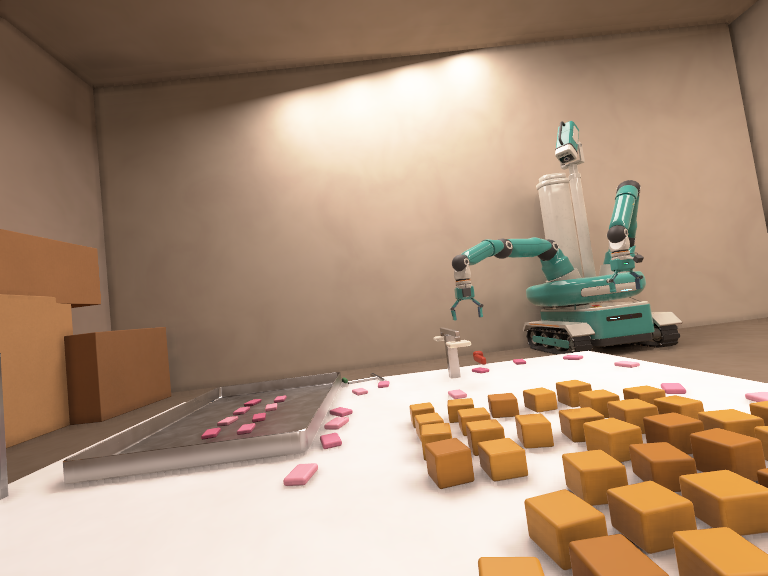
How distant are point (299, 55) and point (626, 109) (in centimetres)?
203.6

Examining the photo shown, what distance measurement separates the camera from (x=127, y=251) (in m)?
2.198

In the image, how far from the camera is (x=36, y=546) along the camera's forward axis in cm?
50.1

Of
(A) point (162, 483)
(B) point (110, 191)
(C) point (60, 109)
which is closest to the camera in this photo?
(A) point (162, 483)

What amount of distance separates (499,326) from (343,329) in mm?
930

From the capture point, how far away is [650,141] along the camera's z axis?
2.302m

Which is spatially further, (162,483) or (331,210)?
(331,210)

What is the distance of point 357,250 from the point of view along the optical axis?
2.224 meters

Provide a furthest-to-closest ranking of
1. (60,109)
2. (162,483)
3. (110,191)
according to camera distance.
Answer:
1. (110,191)
2. (60,109)
3. (162,483)

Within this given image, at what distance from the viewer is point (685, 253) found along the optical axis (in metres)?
2.260

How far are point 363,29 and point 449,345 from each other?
6.159 ft

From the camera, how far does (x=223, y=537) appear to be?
46.7 centimetres

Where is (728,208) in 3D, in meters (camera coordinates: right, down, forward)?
(2.125, -0.490, 2.283)

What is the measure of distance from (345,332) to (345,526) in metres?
1.742

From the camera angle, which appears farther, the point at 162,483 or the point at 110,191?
the point at 110,191

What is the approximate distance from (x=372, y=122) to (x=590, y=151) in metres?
1.360

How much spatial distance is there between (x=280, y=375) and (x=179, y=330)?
650mm

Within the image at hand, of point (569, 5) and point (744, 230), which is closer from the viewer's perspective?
point (569, 5)

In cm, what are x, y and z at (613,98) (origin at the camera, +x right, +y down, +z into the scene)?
(143.6, -118.6, 231.6)

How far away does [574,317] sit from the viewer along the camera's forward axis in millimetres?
1786

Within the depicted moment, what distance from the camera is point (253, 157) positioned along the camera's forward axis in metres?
2.249

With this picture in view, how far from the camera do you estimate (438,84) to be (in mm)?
2301

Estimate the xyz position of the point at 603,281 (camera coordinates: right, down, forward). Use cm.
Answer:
(101.3, -3.0, 170.8)
